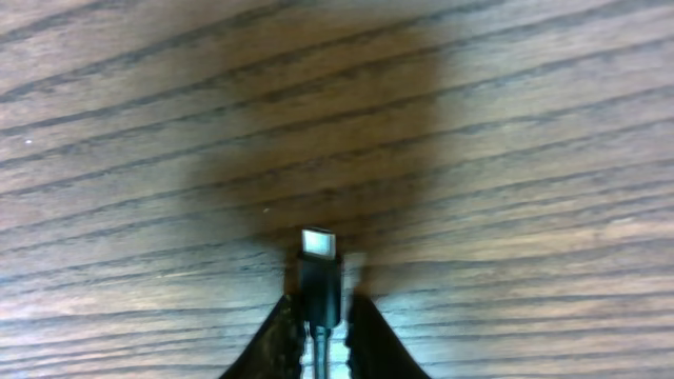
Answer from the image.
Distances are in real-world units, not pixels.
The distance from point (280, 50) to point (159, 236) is 57 millimetres.
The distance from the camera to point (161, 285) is 95 millimetres.
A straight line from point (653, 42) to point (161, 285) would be 130 millimetres long.
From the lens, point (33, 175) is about 83 millimetres away.
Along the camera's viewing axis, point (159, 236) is 89 millimetres out.
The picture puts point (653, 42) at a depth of 70 millimetres.
